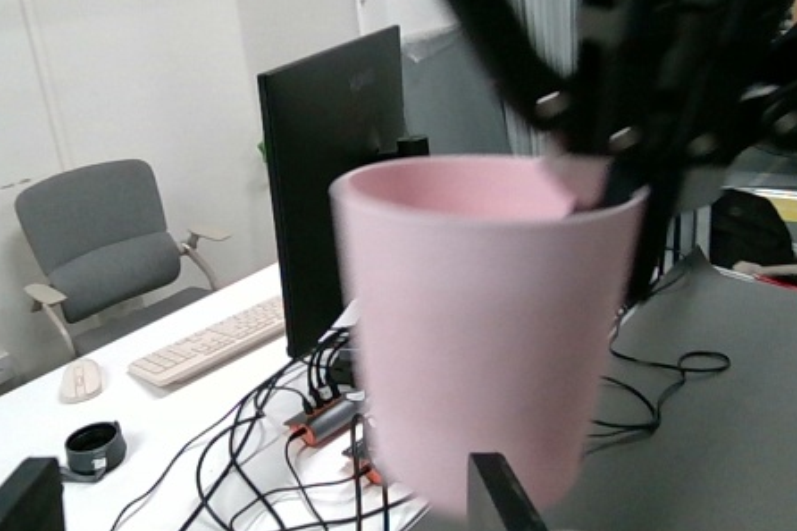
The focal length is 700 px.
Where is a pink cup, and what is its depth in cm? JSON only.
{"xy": [486, 283], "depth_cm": 19.6}
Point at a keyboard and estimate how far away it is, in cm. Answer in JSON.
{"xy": [256, 326], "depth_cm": 119.1}
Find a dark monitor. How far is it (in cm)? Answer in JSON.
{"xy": [331, 104], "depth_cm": 82.7}
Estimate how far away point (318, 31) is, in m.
2.382
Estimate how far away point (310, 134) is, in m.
0.773
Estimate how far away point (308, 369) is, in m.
0.957
